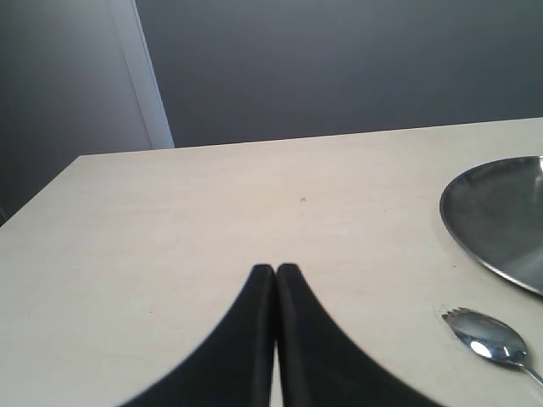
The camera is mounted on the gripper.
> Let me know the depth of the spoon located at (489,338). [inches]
12.5 in
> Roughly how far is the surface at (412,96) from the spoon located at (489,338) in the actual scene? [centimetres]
75.9 cm
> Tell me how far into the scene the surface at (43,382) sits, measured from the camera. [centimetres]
33.8 cm
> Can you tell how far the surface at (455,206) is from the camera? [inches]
18.3 in
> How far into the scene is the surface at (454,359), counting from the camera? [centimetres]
31.3 cm
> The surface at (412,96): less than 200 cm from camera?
yep
